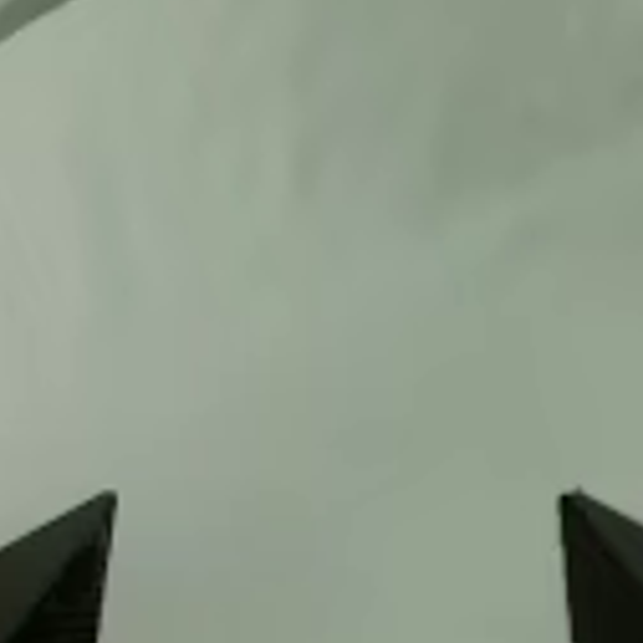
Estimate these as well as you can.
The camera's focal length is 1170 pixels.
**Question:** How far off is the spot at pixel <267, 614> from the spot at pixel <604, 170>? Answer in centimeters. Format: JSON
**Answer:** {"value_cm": 17.5}

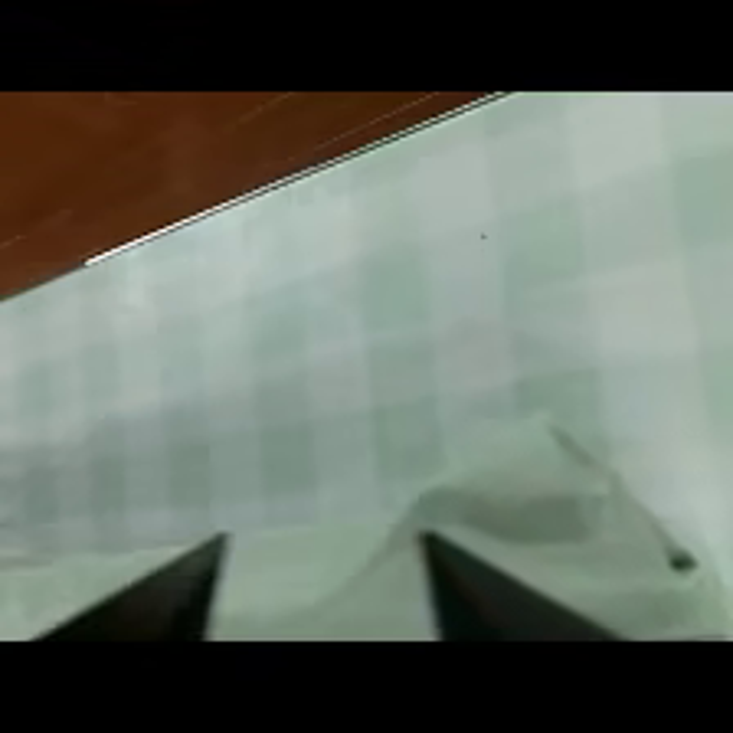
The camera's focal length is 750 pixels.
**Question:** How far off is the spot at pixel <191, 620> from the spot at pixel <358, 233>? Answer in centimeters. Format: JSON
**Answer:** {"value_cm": 28.2}

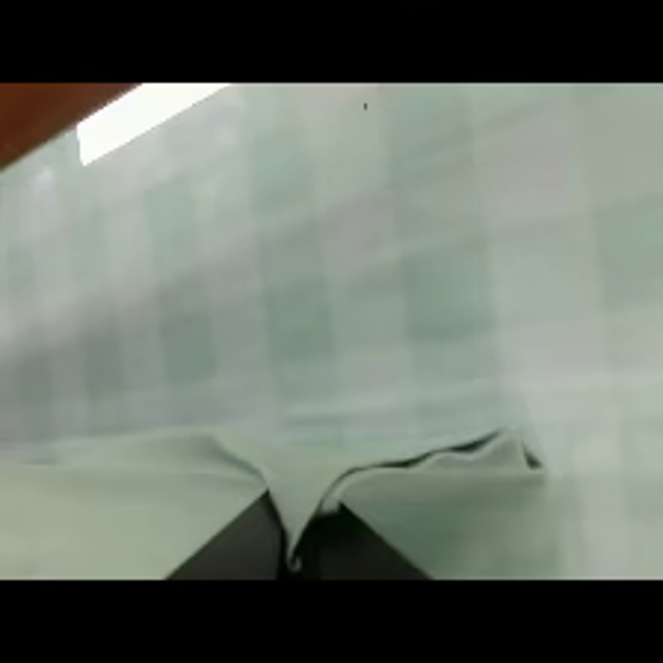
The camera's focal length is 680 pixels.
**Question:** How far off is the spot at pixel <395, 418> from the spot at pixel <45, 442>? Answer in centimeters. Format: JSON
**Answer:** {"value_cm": 27.5}

